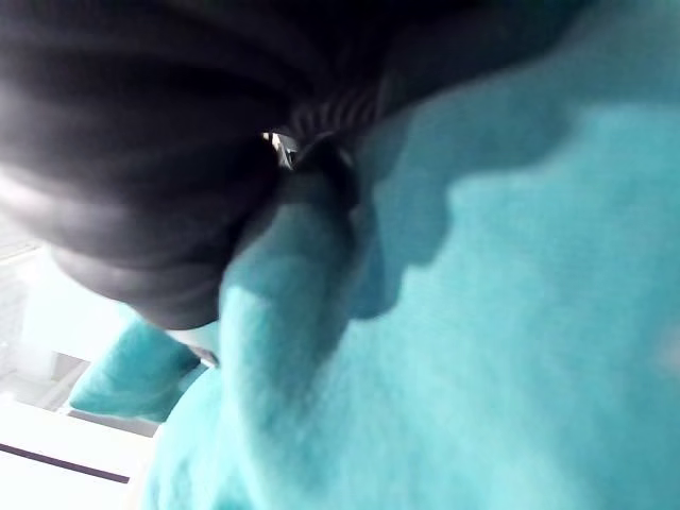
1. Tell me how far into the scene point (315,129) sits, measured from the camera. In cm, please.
8.4 centimeters
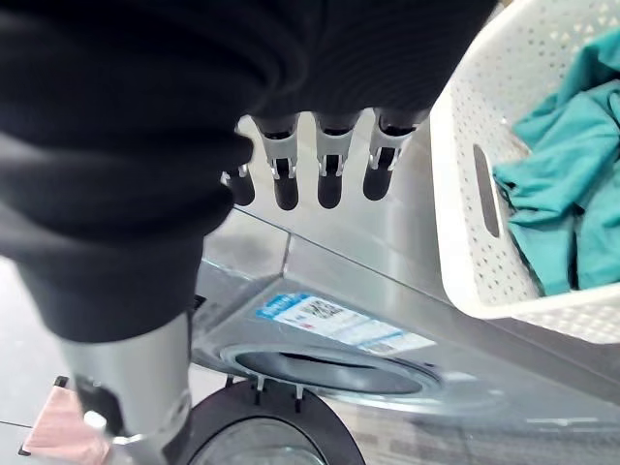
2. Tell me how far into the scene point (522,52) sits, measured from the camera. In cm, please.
26.3 centimeters
